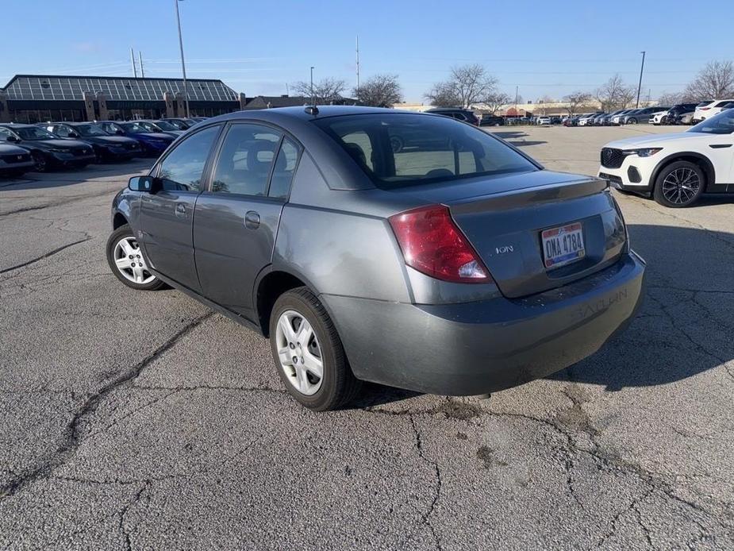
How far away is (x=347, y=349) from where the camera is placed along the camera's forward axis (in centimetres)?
270

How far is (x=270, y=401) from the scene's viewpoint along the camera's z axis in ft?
10.6

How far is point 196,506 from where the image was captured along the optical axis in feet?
7.83

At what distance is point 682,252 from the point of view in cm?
611

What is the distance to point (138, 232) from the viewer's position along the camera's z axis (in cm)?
464

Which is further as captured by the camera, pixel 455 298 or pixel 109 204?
pixel 109 204

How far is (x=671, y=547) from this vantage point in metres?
2.11

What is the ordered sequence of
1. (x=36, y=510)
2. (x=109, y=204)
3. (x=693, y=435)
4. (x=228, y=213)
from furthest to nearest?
(x=109, y=204)
(x=228, y=213)
(x=693, y=435)
(x=36, y=510)

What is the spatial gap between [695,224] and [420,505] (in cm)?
690

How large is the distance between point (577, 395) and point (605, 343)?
1.43 feet

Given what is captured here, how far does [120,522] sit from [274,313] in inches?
50.4

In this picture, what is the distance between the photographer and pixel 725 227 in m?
7.30

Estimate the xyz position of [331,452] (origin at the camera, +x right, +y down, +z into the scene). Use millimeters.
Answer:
(-179, 885, 2748)

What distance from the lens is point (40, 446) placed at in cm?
283

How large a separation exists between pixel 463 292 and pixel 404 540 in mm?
1041

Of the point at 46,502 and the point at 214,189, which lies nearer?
the point at 46,502

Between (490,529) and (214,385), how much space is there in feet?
6.30

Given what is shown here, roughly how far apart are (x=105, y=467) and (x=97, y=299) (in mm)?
2783

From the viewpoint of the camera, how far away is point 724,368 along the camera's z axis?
3475 millimetres

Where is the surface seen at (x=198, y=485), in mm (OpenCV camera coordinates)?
(-774, 966, 2523)

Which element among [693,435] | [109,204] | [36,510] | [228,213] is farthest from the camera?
[109,204]

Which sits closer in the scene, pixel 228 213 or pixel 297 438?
pixel 297 438

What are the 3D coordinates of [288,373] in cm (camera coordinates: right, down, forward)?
(-46, 57, 320)
